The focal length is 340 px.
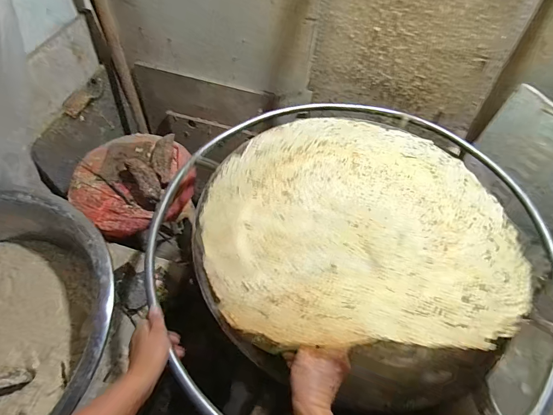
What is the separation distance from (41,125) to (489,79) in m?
1.19

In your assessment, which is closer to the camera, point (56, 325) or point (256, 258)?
point (256, 258)

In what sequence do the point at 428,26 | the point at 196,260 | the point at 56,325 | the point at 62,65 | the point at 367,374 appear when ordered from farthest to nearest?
the point at 62,65 > the point at 428,26 > the point at 56,325 > the point at 196,260 > the point at 367,374

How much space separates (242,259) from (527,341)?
0.70m

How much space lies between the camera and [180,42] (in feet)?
3.71

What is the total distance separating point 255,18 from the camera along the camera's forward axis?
1001mm

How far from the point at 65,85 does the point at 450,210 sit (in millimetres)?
1093

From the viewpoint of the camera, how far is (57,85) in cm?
100.5

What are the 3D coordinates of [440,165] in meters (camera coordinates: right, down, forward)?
(0.386, -0.100, 0.800)

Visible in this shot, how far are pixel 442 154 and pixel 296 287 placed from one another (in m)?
0.50

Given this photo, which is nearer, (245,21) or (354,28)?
(354,28)

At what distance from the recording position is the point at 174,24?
1091 millimetres

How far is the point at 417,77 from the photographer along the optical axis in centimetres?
94.2

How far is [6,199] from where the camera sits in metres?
0.77

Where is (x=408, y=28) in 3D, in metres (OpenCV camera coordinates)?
(0.333, -0.450, 0.858)

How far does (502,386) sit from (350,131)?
668 millimetres

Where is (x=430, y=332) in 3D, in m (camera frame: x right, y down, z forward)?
(0.210, 0.169, 0.462)

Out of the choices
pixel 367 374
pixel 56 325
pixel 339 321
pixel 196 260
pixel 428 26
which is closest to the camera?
pixel 339 321

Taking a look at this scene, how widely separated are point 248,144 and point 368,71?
1.431 feet

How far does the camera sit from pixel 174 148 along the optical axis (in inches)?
37.74

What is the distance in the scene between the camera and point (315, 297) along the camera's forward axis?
565 mm

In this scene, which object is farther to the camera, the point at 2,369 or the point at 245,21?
the point at 245,21

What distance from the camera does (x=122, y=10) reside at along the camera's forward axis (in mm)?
1046
